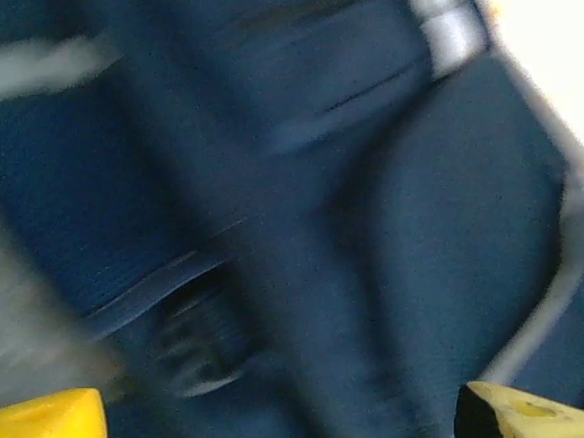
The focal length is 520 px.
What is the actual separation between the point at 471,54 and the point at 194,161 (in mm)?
200

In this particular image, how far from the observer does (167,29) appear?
0.522 feet

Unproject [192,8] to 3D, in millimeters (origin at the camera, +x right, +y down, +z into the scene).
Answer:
(-32, -67, 163)

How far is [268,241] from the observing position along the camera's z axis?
0.556 feet

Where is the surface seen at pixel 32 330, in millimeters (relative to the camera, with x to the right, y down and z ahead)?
(-86, 37, 167)

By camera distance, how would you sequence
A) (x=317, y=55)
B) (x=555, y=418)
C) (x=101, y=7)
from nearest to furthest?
(x=555, y=418) < (x=101, y=7) < (x=317, y=55)

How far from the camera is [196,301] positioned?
0.173m

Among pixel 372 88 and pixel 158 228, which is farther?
pixel 372 88

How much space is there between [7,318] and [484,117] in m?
0.242

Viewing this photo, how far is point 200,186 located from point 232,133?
0.020 meters

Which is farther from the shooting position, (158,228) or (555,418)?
(158,228)

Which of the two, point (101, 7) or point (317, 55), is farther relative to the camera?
point (317, 55)

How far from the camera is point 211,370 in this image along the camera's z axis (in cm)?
17.6

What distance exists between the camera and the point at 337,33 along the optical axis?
0.213 metres

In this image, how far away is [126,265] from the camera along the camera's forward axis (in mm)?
162

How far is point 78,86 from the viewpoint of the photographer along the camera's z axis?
6.36 inches

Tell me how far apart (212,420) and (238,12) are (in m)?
0.141

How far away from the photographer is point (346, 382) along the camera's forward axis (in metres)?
0.185

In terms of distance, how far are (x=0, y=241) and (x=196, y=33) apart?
9.4cm

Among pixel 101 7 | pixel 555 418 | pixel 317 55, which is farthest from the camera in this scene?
pixel 317 55

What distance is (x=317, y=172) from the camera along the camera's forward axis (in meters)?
0.192

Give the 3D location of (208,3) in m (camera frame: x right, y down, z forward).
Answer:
(-0.027, -0.070, 0.168)

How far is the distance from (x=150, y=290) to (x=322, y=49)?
0.371ft
